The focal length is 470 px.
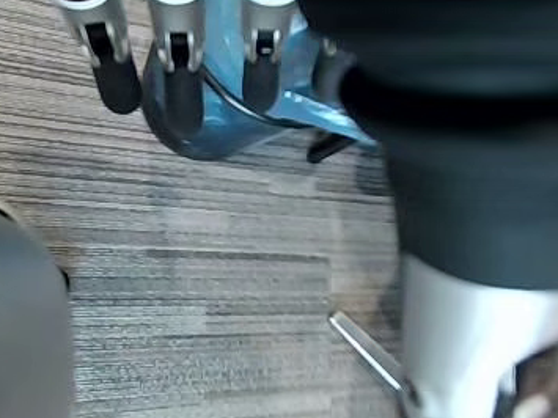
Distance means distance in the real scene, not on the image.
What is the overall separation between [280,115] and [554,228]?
34.4 cm

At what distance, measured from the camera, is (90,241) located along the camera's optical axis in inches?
21.51

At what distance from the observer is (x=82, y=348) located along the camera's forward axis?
1.737ft

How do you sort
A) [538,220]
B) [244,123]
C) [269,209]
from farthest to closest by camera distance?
[269,209] → [244,123] → [538,220]

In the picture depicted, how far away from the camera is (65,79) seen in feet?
1.821

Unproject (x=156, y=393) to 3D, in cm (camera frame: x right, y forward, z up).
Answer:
(-14.9, 56.5, -22.3)

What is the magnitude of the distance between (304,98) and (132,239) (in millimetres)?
303

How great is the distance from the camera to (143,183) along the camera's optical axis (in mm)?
587

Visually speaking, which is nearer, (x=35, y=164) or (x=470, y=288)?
(x=470, y=288)

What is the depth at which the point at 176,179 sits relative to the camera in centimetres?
61.0

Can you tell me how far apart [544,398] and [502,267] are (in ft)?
0.152

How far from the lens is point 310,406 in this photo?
0.663m

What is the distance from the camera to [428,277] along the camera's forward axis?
9.6cm

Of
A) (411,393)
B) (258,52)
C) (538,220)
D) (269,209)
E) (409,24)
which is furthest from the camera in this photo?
(269,209)

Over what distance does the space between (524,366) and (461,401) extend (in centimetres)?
1.7

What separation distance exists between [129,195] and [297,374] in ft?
1.093

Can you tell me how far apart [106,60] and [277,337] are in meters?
0.564

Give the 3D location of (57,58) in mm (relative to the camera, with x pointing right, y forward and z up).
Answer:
(-270, 554, 183)

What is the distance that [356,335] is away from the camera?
69.8 centimetres

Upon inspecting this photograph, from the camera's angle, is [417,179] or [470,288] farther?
[470,288]

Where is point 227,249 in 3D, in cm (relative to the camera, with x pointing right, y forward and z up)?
(-7.0, 63.2, -5.4)

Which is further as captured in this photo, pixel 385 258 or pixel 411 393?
pixel 385 258

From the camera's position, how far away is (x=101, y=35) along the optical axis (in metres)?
0.121
